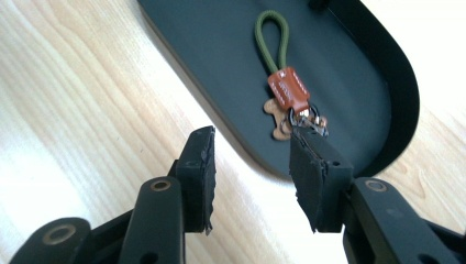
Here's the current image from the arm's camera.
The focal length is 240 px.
Query: Width of the orange tag at <291, 94> greater than 3.9 cm? Yes or no?
Result: no
Query: Need depth of the dark oval tray from the camera.
Result: I'd estimate 22.4 cm.
Query: Figure out the length of the orange tag at <291, 94>.
Result: 3.8 cm end to end.
